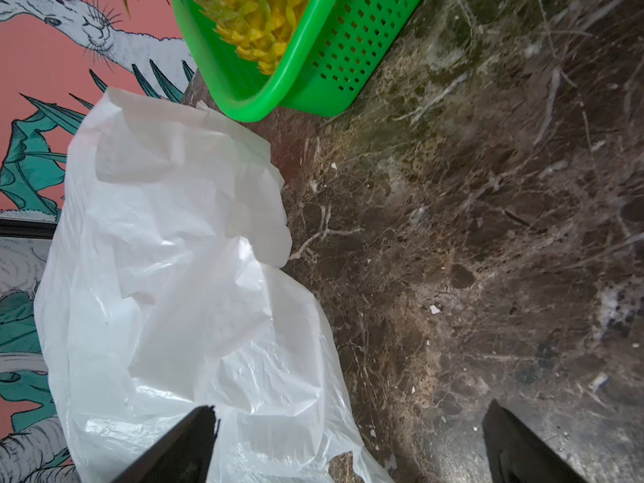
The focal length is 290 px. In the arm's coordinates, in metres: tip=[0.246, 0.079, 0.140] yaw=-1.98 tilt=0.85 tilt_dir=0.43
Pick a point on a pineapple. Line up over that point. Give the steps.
Pineapple: at (257, 16)
Spot straight below the gripper: (474, 343)
Gap right in the image: about -0.103 m
Gap up in the image: about 0.202 m
Image right, in the arm's axes = (cos(yaw), sin(yaw)) = (cos(-1.98), sin(-1.98)) = (-0.398, -0.917)
Image up, in the arm's axes = (-sin(yaw), cos(yaw)) = (0.917, -0.398)
Move = gap right * image right + gap up * image up = -0.103 * (-0.398, -0.917) + 0.202 * (0.917, -0.398) = (0.226, 0.014) m
New position = tip + move = (0.246, 0.079) + (0.226, 0.014) = (0.472, 0.093) m
Distance to move = sqrt(0.226^2 + 0.014^2) = 0.226 m
Lined up before moving (within 0.02 m)? 0.226 >= 0.02, so no
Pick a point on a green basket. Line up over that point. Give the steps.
Green basket: at (351, 24)
Spot straight below the gripper: (474, 343)
Gap right in the image: about -0.060 m
Gap up in the image: about 0.205 m
Image right, in the arm's axes = (cos(yaw), sin(yaw)) = (cos(-1.98), sin(-1.98)) = (-0.398, -0.917)
Image up, in the arm's axes = (-sin(yaw), cos(yaw)) = (0.917, -0.398)
Move = gap right * image right + gap up * image up = -0.060 * (-0.398, -0.917) + 0.205 * (0.917, -0.398) = (0.212, -0.027) m
New position = tip + move = (0.246, 0.079) + (0.212, -0.027) = (0.458, 0.052) m
Distance to move = sqrt(0.212^2 + (-0.027)^2) = 0.214 m
Lined up before moving (within 0.02 m)? 0.214 >= 0.02, so no
